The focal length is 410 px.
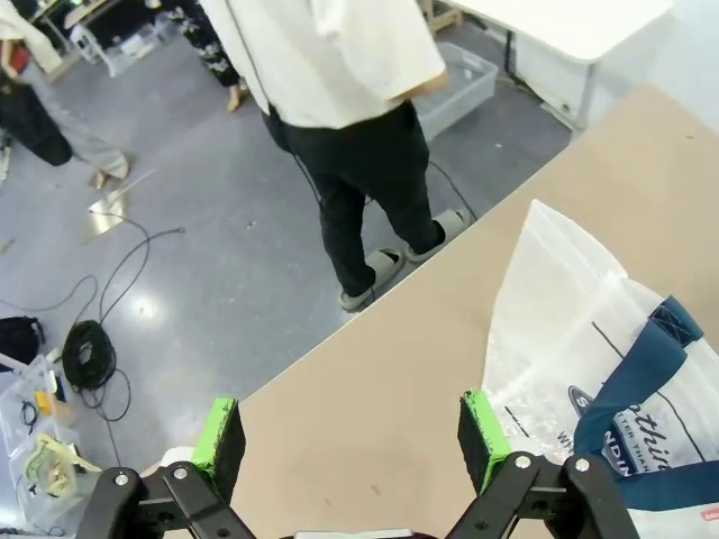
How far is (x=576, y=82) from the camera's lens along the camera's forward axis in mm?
1397

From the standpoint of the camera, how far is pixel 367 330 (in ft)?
1.660

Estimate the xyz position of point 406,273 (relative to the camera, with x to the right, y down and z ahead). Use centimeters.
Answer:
(19.7, -1.5, 145.4)

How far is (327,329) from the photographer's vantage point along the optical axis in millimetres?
1452

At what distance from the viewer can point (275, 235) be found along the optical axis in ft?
5.531

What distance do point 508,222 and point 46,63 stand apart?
7.063 feet

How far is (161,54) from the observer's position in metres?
2.826

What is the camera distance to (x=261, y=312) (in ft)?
5.085

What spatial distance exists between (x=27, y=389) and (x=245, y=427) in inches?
84.43

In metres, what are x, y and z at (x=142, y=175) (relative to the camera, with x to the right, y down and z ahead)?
(-1.229, -0.598, 2.129)

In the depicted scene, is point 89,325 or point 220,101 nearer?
point 89,325

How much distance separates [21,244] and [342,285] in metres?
2.531

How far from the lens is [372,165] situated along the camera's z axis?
75.3cm

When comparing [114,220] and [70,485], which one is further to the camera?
[114,220]

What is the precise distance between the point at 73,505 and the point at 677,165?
2366 millimetres

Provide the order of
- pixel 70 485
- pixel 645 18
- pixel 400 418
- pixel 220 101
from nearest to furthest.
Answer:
pixel 400 418
pixel 645 18
pixel 70 485
pixel 220 101

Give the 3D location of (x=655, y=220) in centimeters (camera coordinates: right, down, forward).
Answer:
(43.0, -8.0, 45.9)

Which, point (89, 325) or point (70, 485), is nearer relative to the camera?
point (70, 485)

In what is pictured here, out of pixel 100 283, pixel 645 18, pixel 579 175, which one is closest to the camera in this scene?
pixel 579 175

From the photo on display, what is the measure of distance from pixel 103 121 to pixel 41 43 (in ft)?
4.375

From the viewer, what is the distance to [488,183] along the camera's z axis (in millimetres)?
1564

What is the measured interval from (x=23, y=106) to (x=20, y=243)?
1323 millimetres

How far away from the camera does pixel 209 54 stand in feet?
6.293
